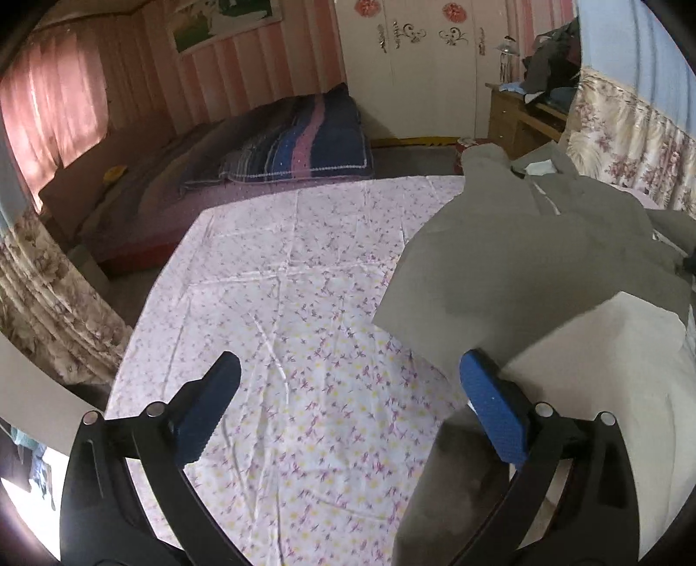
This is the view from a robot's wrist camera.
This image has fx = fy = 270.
Tell me the distance from the viewpoint to the surface at 225,489. Measure in mm. Digits only.
Answer: 132
Distance of the surface at 205,311 from the lens (mm)? Digits only.
Answer: 250
In this picture, how far from the camera is the surface at 360,342 (mm)? Digits only.
Answer: 207
For the log: distance between the surface at 188,79 and the surface at 165,241 (mm)? Digits only.
Answer: 2308
Quick one: depth of the surface at 165,241 (mm)? Digits only.
Answer: 1289
Please tell me the depth of the surface at 188,79 as seen from the camera. Measure in mm. Digits only.
Answer: 1998
If you measured from the camera, how much farther would the surface at 403,64 be than the surface at 265,164 (mm)? Digits only.
Answer: 639
For the log: distance between the surface at 403,64 and the surface at 360,342 (mm)? Digits only.
Answer: 2457
